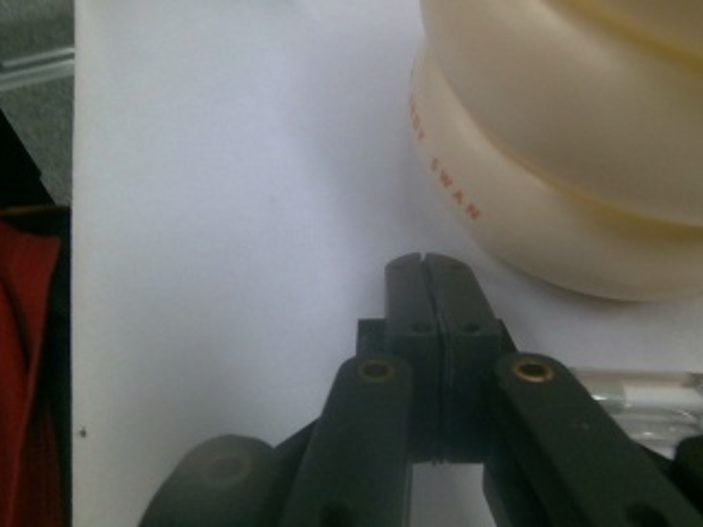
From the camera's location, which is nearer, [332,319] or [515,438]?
[515,438]

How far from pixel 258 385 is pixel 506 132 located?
0.075 metres

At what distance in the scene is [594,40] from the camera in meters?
0.062

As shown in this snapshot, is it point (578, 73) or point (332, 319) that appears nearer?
point (578, 73)

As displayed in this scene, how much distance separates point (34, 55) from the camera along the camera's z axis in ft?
3.871

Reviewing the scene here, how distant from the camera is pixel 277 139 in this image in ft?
0.466

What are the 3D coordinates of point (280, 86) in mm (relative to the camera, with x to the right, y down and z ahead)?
(-22, -56, 152)

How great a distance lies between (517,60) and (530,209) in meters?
0.031

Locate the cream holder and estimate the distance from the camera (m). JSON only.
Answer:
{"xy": [620, 141], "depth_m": 0.067}

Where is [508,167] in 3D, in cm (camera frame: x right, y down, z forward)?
(3.1, -1.9, 9.1)

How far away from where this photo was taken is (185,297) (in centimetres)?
12.1

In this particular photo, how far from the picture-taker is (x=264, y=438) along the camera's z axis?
0.105 metres

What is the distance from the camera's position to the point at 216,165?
13.9cm

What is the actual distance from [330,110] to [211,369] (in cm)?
8.3

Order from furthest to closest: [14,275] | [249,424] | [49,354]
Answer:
1. [14,275]
2. [49,354]
3. [249,424]

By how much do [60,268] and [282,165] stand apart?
0.494 feet

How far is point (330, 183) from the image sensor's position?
134mm

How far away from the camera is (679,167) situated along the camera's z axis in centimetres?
6.6
